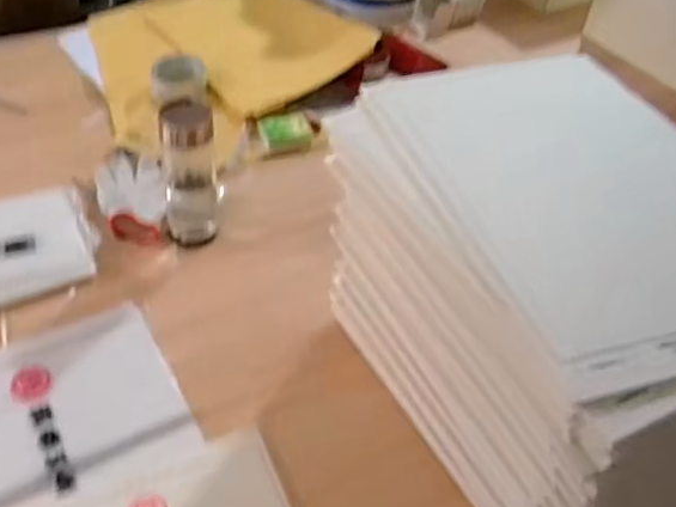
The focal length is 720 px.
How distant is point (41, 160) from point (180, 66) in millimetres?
266

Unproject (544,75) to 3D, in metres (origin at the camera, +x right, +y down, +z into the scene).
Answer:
(0.206, -0.181, 0.711)

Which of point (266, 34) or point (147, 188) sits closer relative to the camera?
point (147, 188)

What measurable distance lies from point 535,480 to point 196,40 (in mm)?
973

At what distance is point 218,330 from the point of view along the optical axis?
84.5 cm

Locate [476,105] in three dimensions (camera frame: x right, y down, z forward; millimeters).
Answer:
(147, -161, 761)

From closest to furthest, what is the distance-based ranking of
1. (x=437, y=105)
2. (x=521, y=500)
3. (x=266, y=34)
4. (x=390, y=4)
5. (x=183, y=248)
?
(x=521, y=500), (x=437, y=105), (x=183, y=248), (x=266, y=34), (x=390, y=4)

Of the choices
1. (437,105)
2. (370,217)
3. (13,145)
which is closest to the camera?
(370,217)

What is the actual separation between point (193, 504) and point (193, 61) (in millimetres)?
721

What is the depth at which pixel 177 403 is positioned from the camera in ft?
2.541

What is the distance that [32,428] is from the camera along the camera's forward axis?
74.0 centimetres

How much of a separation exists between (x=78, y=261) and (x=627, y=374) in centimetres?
66.1

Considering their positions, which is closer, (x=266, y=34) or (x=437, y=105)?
(x=437, y=105)

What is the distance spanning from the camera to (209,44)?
124.3 centimetres

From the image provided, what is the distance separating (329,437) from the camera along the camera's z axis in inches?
30.03

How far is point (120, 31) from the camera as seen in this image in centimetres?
127.7

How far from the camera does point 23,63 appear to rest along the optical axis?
122.1cm

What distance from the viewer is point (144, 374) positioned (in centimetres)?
79.4

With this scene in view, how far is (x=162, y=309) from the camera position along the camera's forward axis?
33.76 inches

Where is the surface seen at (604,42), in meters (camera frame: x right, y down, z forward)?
(0.514, -0.413, 1.368)

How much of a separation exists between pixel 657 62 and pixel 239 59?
0.751 m

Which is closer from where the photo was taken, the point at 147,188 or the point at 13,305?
the point at 13,305

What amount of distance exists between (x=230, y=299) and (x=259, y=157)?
0.904ft
